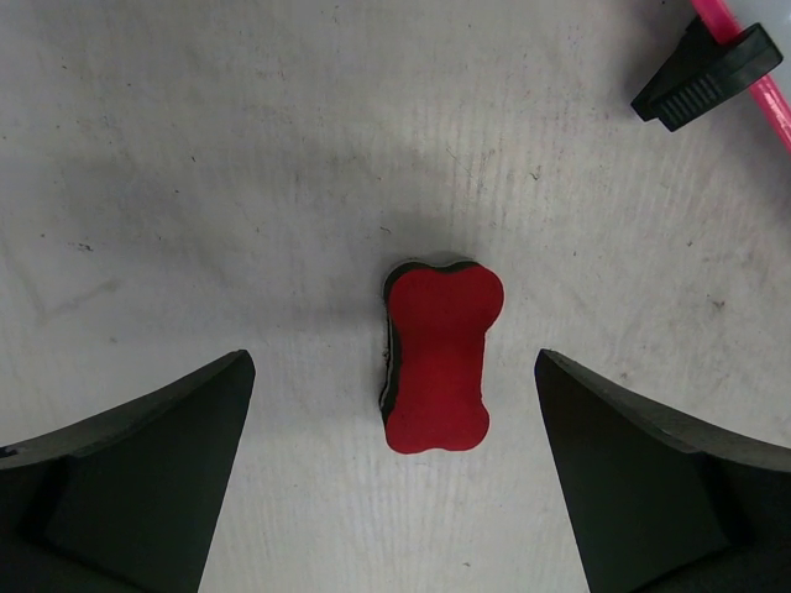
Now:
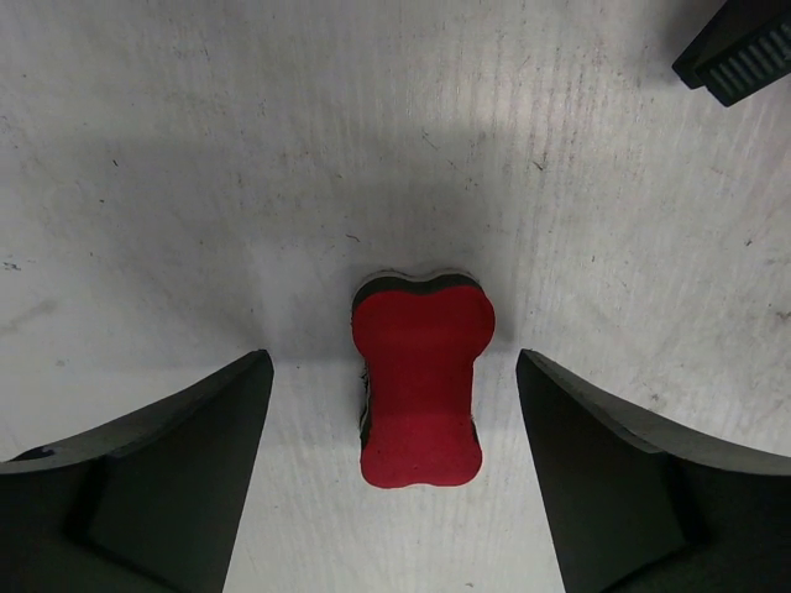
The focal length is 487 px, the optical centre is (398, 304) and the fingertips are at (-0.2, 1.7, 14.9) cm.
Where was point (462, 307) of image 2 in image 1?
[479, 285]
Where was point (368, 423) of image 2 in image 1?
[394, 391]
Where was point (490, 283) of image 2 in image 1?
[494, 272]
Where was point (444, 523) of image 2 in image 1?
[446, 499]
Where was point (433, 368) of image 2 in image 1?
[453, 339]
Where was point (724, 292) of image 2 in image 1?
[674, 284]
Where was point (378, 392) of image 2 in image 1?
[406, 360]
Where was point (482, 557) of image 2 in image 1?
[479, 535]
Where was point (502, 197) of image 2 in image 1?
[506, 200]
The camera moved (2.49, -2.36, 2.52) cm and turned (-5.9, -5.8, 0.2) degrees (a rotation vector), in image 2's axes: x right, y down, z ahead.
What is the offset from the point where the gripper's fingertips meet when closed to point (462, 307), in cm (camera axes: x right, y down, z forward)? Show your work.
Same point in image 1: (479, 285)
Lens distortion: small
Without the rotation = (479, 285) rotated by (5.9, 5.8, -0.2) degrees = (532, 233)
Disparity in y = 233 − 307 = -74 px
Pixels from centre = 233 − 304 = -71 px
Depth = (focal length × move down − pixels from centre × move ahead) / disparity = (487 × (-2.36) − (-71) × 2.52) / (-74) = (-1149.32 − (-178.92)) / (-74) = -970.4 / (-74) = 13.1 cm
Right of the camera = (x − centre x) × depth / focal length = (462 − 398) × 13.1 / 487 = 1.7 cm
Down from the camera = (y − centre y) × depth / focal length = (307 − 304) × 13.1 / 487 = 0.1 cm
From the fingertips = (right, down, depth) − fingertips = (1.7, 0.1, 13.1) − (-0.2, 1.7, 14.9) = (1.9, -1.6, -1.8) cm
Would the fingertips close on that exact spot? no
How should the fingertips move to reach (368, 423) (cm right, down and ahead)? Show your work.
Same point in image 1: (394, 391)
Lens distortion: small
Without the rotation = (394, 391) rotated by (5.9, 5.8, -0.2) degrees = (443, 340)
Disparity in y = 340 − 423 = -83 px
Pixels from centre = 340 − 304 = 36 px
Depth = (focal length × move down − pixels from centre × move ahead) / disparity = (487 × (-2.36) − 36 × 2.52) / (-83) = (-1149.32 − 90.72) / (-83) = -1240.04 / (-83) = 14.9 cm
Right of the camera = (x − centre x) × depth / focal length = (368 − 398) × 14.9 / 487 = -0.9 cm
Down from the camera = (y − centre y) × depth / focal length = (423 − 304) × 14.9 / 487 = 3.6 cm
From the fingertips = (right, down, depth) − fingertips = (-0.9, 3.6, 14.9) − (-0.2, 1.7, 14.9) = (-0.7, 1.9, 0.0) cm
Would the fingertips close on that exact spot? maybe
